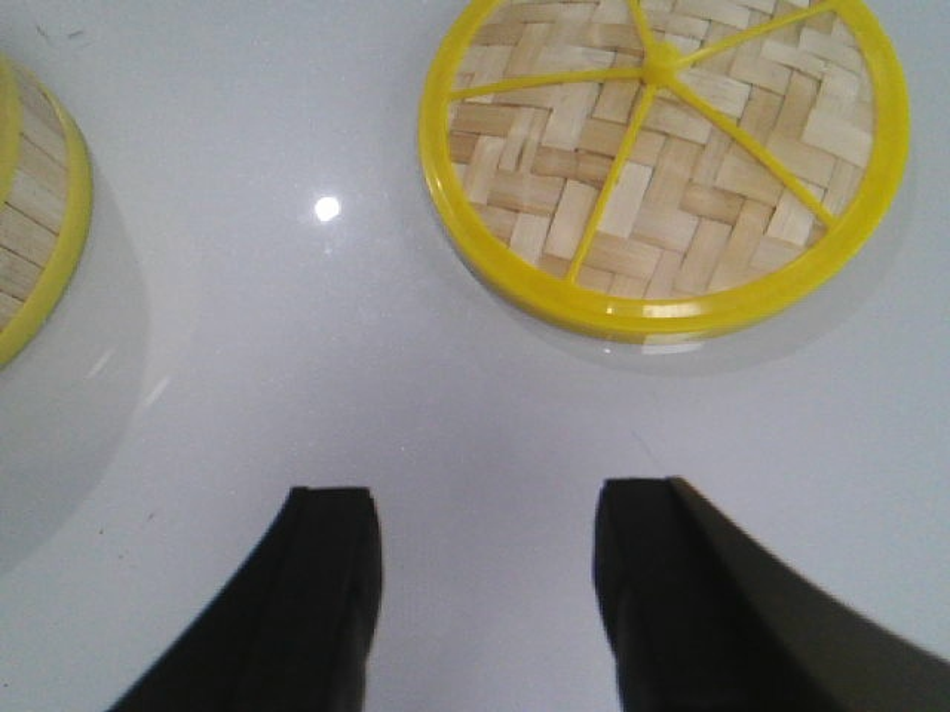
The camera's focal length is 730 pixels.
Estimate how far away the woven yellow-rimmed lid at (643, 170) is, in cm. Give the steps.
Real span ≈ 20.8 cm
Edge pixels: (425, 170), (901, 170)
Apparent span = 901 - 425 = 476 px
Depth = focal length * real span / apparent span = 730 * 20.8 / 476 = 31.9 cm
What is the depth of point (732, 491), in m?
0.30
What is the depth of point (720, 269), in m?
0.31
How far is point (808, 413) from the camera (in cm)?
31.1
